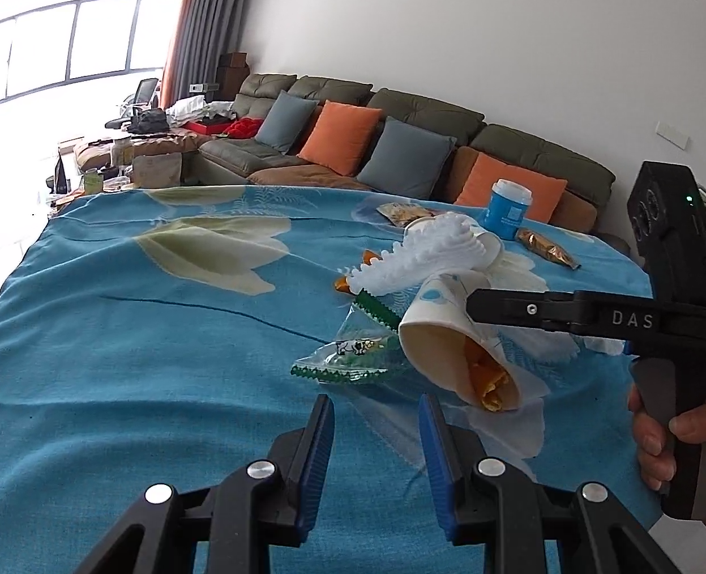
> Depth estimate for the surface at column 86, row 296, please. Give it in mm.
From the lens, the surface at column 86, row 296 is about 193 millimeters away.
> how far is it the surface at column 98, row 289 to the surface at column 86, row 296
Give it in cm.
The straight-line distance between the surface at column 98, row 289 and the surface at column 86, row 296 is 1.1 centimeters.
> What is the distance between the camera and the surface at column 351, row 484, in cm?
The surface at column 351, row 484 has a depth from the camera of 13.1 centimeters.
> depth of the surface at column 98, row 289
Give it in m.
The camera sees the surface at column 98, row 289 at a depth of 0.200 meters.
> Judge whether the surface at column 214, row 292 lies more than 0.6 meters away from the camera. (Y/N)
N
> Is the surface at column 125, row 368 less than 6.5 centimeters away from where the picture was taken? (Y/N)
N
